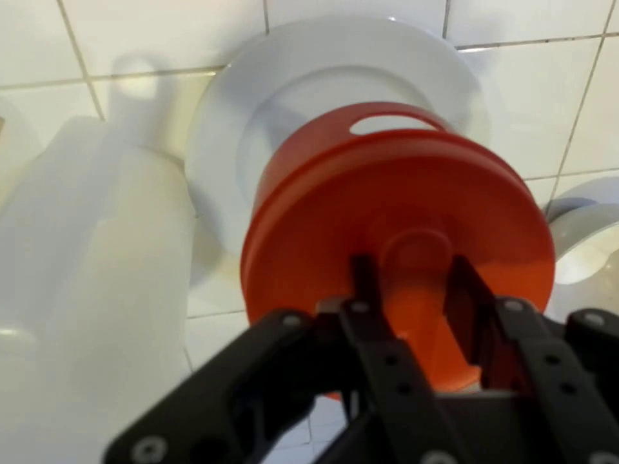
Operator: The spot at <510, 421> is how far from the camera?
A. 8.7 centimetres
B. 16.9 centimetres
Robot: A
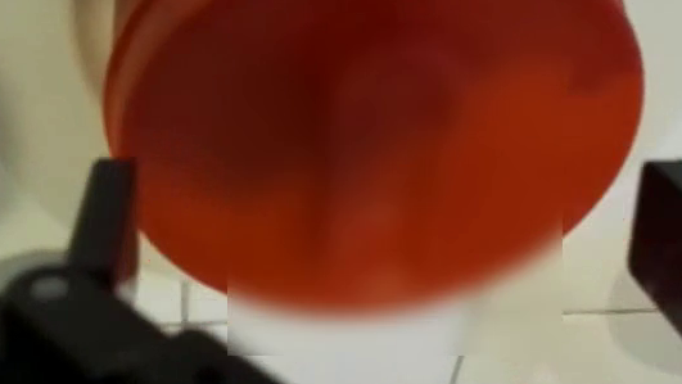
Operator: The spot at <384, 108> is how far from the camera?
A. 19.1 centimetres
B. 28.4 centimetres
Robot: A
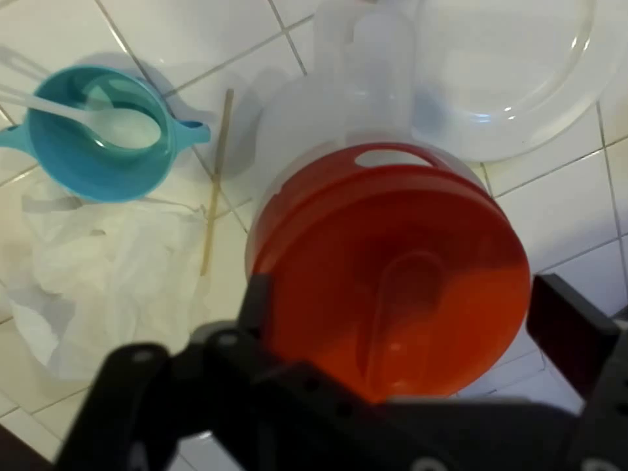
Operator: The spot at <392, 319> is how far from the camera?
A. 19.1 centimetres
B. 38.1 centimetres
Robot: A
